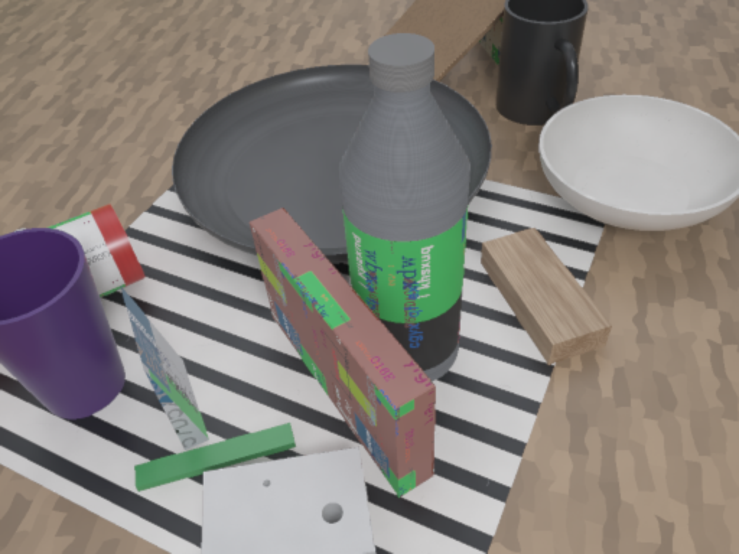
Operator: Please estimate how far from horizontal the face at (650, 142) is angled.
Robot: Approximately 38 degrees.
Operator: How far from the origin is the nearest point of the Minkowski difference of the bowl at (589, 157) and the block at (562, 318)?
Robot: Approximately 3.3 cm.
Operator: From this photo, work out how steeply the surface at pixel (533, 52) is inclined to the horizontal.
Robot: Approximately 90 degrees.
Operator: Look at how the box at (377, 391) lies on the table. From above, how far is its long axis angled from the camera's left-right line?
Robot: Approximately 58 degrees.
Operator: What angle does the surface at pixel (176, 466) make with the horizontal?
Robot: Approximately 1 degree.
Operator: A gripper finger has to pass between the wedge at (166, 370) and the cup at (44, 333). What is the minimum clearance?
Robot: Approximately 1.4 cm.
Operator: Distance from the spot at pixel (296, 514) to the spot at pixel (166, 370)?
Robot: Approximately 11.9 cm.
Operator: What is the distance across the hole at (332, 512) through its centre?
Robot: Approximately 1.1 cm.
